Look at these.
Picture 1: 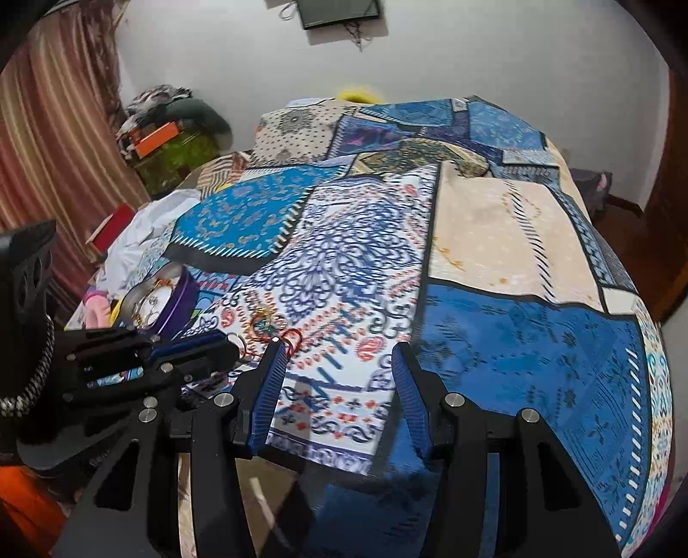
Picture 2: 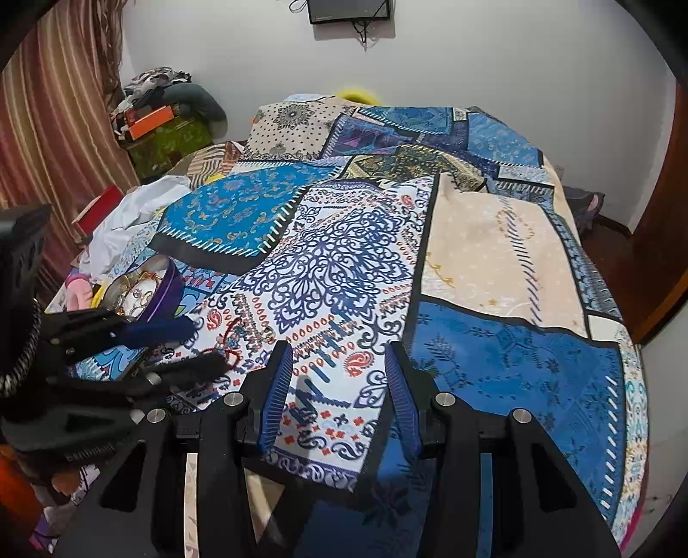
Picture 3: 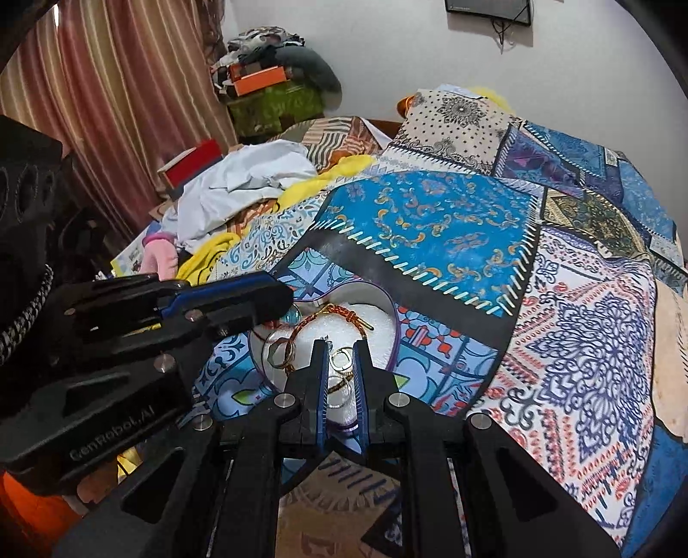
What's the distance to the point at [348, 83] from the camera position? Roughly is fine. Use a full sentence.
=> The range from the camera to the point at [348, 83] is 128 centimetres.
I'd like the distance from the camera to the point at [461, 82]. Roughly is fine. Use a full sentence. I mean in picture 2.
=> Seen from the camera, the point at [461, 82] lies at a depth of 93 centimetres.
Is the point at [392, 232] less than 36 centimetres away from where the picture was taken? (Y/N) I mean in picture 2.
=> Y
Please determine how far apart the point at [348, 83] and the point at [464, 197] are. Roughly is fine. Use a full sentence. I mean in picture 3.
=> A straight line from the point at [348, 83] to the point at [464, 197] would be 151 centimetres long.
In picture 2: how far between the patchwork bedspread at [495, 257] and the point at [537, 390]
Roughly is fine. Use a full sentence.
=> The patchwork bedspread at [495, 257] and the point at [537, 390] sit about 13 centimetres from each other.
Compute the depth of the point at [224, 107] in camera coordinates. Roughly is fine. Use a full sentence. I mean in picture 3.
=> The depth of the point at [224, 107] is 132 centimetres.
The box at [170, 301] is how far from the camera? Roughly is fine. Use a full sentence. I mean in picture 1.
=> From the lens, the box at [170, 301] is about 22 centimetres away.
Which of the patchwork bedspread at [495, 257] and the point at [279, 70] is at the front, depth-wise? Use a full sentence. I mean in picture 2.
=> Of the patchwork bedspread at [495, 257] and the point at [279, 70], nearest the camera position is the patchwork bedspread at [495, 257].
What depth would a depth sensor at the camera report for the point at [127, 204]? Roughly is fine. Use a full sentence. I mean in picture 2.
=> The depth of the point at [127, 204] is 69 centimetres.
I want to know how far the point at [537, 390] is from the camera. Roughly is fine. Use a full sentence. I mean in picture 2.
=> The distance from the camera to the point at [537, 390] is 12 centimetres.
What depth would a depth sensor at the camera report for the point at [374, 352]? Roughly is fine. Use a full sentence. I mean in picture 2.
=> The range from the camera to the point at [374, 352] is 15 centimetres.
